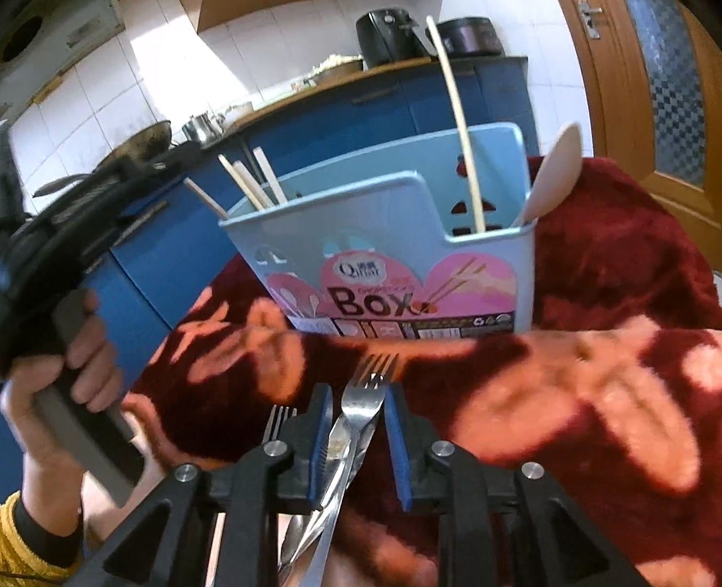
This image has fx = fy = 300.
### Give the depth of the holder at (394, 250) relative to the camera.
That's 147 millimeters.

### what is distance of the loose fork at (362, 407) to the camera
About 152 millimeters.

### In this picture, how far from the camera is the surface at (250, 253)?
Approximately 194 millimeters.

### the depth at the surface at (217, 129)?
Close to 844 millimeters.

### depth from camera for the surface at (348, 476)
About 124 millimeters.

